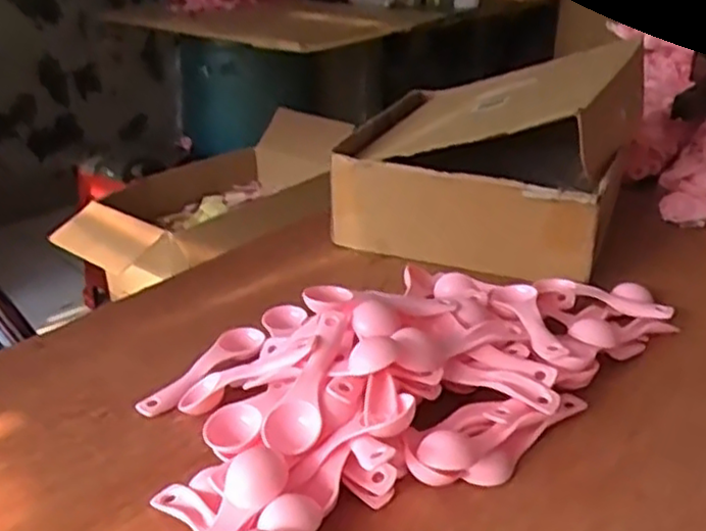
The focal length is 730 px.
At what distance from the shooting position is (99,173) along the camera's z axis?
274.4 centimetres

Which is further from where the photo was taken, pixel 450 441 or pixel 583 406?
pixel 583 406

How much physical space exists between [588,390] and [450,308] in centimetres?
11.3

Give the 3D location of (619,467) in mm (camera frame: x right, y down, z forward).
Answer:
(165, 125, 452)

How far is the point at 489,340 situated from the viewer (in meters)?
0.513

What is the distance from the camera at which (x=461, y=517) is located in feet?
1.387

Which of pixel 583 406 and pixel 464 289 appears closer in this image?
pixel 583 406

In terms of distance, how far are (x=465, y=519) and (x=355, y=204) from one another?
0.390 m

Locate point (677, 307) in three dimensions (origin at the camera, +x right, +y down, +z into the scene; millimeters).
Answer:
(279, 36, 628)

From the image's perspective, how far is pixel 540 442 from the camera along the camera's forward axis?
47.3cm

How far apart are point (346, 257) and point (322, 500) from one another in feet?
1.187

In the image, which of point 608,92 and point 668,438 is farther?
point 608,92

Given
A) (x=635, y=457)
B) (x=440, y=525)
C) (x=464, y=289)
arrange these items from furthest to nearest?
(x=464, y=289)
(x=635, y=457)
(x=440, y=525)

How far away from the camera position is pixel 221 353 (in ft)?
1.847

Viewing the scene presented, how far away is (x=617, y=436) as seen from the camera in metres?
0.477

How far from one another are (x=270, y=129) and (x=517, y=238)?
7.132 feet

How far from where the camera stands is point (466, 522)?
419mm

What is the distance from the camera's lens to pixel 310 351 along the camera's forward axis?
19.06 inches

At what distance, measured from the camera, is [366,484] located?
430 millimetres

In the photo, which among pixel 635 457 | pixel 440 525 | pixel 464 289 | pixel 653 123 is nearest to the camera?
pixel 440 525

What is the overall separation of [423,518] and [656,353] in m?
0.254

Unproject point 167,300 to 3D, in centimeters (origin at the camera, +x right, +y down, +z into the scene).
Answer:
(-16.3, 3.1, 64.4)

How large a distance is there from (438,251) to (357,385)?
1.061 ft
